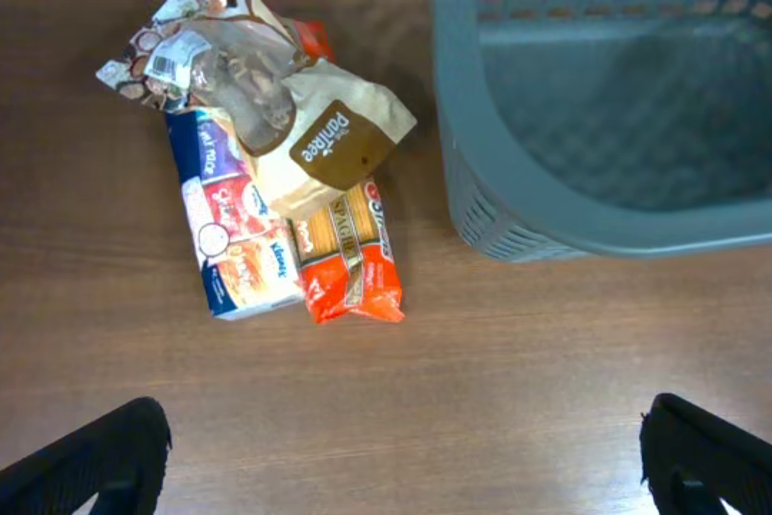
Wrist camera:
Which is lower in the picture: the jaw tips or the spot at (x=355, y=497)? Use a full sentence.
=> In the picture, the spot at (x=355, y=497) appears lower than the jaw tips.
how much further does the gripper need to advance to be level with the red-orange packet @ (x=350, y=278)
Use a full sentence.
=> Measured along the approach axis, the fingertips are short of the red-orange packet @ (x=350, y=278) by 10.5 in.
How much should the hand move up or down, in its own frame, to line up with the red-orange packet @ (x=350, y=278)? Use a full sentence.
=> The up/down offset of the red-orange packet @ (x=350, y=278) from the tool axis, in the tool frame, is 4.4 in down.
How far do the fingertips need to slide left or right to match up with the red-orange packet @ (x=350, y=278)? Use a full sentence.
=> The sideways correction needed to align the end effector with the red-orange packet @ (x=350, y=278) is 2.3 in to the left.
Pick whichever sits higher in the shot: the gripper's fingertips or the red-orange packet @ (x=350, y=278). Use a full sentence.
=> The red-orange packet @ (x=350, y=278) is higher in the shot.
